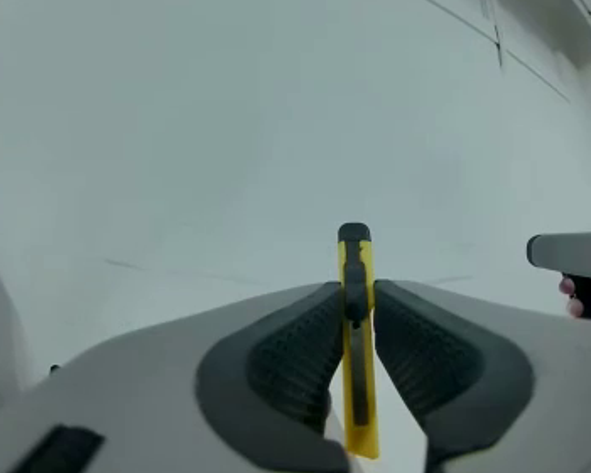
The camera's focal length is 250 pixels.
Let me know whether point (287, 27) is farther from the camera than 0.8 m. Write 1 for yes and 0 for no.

0

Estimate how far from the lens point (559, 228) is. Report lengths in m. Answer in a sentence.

That's 0.902 m.

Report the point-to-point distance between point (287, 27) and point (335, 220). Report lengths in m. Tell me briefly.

0.543 m

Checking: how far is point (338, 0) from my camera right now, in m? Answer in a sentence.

It's 0.557 m away.

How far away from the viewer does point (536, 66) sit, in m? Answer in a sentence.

Its depth is about 0.801 m.

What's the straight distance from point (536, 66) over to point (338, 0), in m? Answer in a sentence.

The distance is about 1.276 m.

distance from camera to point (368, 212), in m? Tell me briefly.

Approximately 0.654 m.

